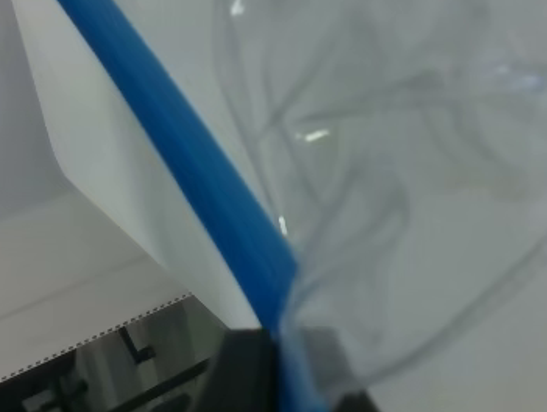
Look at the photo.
Q1. please estimate depth for the surface at (273, 47)
[centimeters] Digits only.
A1. 38.1

Q2. Which one is closer to the lens, the surface at (532, 195) or the surface at (67, 80), in this image?
A2. surface at (532, 195)

Q3. Is the camera closer to the surface at (326, 7) than to the surface at (499, 16)?
A3. no

Q4. How far from the surface at (532, 195) is the surface at (67, 80)? [centimeters] Digits only.
A4. 49.5

Q5. Find the distance between the surface at (153, 180) and the camera. [centimeters] Digits only.
A5. 60.3

Q6. What's the camera's distance to the surface at (507, 303)? [centimeters] Digits only.
A6. 31.3

